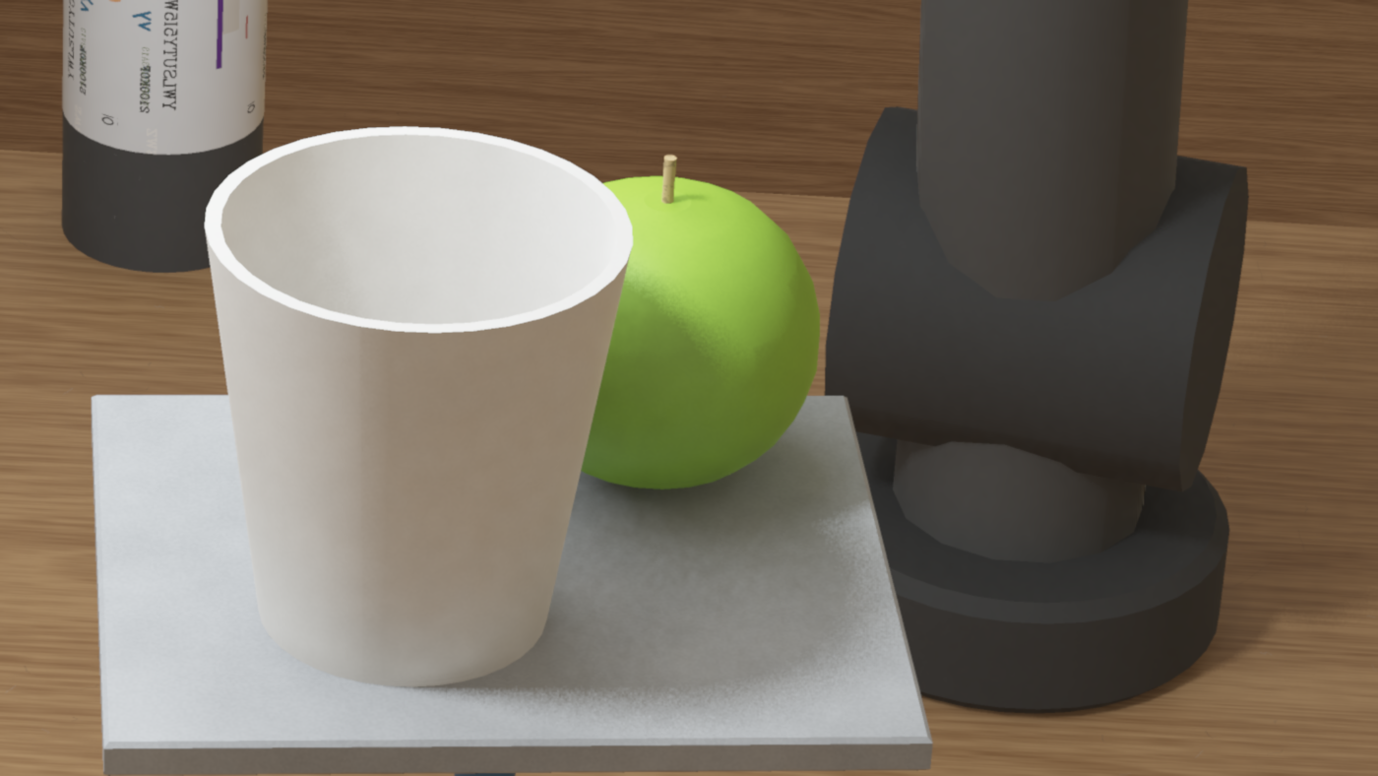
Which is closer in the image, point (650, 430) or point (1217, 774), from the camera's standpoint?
point (650, 430)

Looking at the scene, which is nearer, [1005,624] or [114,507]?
[114,507]

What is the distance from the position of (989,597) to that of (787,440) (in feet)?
1.04

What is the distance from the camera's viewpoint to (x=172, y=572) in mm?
1234

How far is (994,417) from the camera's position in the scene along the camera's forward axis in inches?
62.65

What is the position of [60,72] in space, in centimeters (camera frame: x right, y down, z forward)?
(-33.6, -16.9, 323.1)

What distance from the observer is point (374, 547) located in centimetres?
118.0

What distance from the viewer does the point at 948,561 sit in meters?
1.62

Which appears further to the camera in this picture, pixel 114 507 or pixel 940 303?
pixel 940 303

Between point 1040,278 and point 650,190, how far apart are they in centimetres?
32.7

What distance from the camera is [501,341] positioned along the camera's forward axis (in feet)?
3.78

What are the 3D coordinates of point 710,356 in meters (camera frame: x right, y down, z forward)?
(0.004, -0.006, 1.237)

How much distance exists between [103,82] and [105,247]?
0.180ft

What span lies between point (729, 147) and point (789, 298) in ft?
6.42

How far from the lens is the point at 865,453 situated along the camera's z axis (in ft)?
5.46

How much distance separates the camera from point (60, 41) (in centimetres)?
326.2

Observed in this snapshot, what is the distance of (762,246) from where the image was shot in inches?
49.23

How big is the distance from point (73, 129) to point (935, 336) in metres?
0.33

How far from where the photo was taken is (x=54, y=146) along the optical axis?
10.360 ft

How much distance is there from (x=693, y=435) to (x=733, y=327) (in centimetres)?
2.4

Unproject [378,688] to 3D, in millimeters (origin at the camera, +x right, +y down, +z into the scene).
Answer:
(-62, 60, 1201)
